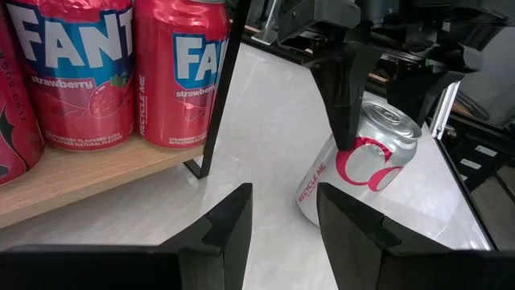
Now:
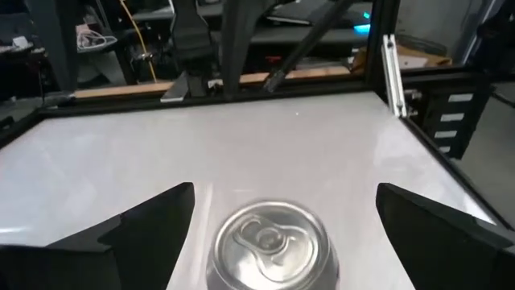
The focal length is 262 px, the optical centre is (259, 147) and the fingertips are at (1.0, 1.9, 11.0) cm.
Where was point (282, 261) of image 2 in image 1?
[395, 127]
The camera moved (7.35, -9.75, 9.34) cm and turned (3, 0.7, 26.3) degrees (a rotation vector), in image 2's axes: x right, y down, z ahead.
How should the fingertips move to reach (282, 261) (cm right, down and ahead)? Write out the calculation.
In image 1: (395, 127)
Lens distortion: small
Without the rotation = (395, 127) rotated by (-3, -0.7, -26.3) degrees = (370, 84)
Disparity in y = 84 - 261 = -177 px
Pixels from centre = 84 - 147 = -63 px
Depth = (focal length * move down - pixels from centre * move ahead) / disparity = (262 * (-9.75) - (-63) * 9.34) / (-177) = (-2554.5 - (-588.42)) / (-177) = -1966.08 / (-177) = 11.1 cm
Right of the camera = (x - centre x) * depth / focal length = (282 - 259) * 11.1 / 262 = 1.0 cm
Down from the camera = (y - centre y) * depth / focal length = (261 - 147) * 11.1 / 262 = 4.8 cm
From the fingertips = (right, down, depth) - fingertips = (1.0, 4.8, 11.1) - (1.0, 1.9, 11.0) = (0.0, 2.9, 0.1) cm
Between the fingers? no
